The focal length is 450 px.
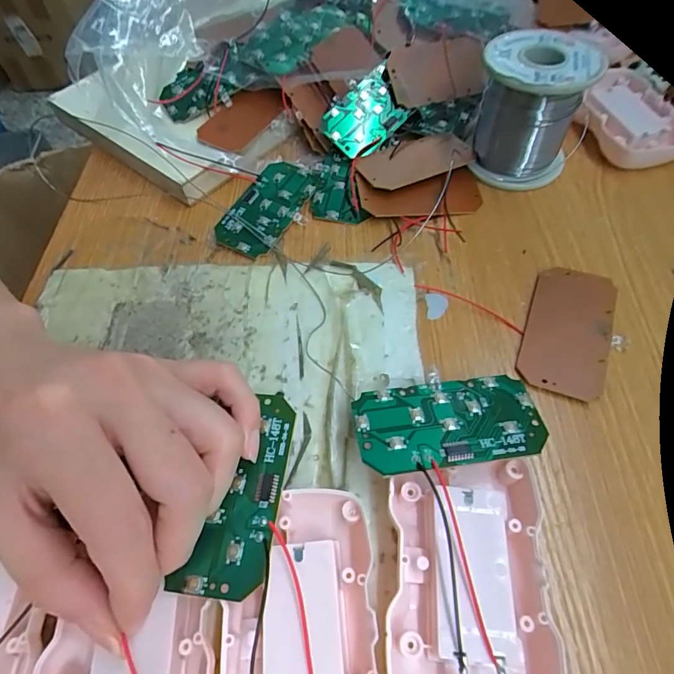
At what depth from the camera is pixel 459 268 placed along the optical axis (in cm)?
24.6

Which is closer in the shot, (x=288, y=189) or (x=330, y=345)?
(x=330, y=345)

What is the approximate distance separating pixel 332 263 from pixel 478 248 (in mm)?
84

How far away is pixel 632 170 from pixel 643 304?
0.367 feet

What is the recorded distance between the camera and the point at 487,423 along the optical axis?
0.583 feet

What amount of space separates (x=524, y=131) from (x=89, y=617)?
299 mm

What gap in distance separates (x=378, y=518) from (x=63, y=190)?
850 mm

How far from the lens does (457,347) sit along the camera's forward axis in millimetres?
220

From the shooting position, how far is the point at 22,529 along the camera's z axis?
0.14 metres

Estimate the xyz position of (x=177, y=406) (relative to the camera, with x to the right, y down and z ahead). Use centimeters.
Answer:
(-5.5, 2.4, 15.4)

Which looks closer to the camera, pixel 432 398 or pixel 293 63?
pixel 432 398

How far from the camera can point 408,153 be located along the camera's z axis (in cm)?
28.5

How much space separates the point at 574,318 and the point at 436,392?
87 millimetres

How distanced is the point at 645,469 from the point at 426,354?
101 mm

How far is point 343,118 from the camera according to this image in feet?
0.93

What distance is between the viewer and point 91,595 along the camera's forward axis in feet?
0.45

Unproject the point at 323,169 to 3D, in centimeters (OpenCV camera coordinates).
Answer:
(-0.9, -10.7, 28.4)

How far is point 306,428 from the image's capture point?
199mm

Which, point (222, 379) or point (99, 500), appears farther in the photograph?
point (222, 379)

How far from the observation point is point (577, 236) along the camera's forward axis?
0.25 meters

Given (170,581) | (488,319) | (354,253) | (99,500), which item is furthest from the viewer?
(354,253)

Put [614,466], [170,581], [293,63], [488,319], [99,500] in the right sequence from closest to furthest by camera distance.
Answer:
[99,500]
[170,581]
[614,466]
[488,319]
[293,63]

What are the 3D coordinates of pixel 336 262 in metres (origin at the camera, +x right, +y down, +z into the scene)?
(-0.001, -0.042, 0.249)
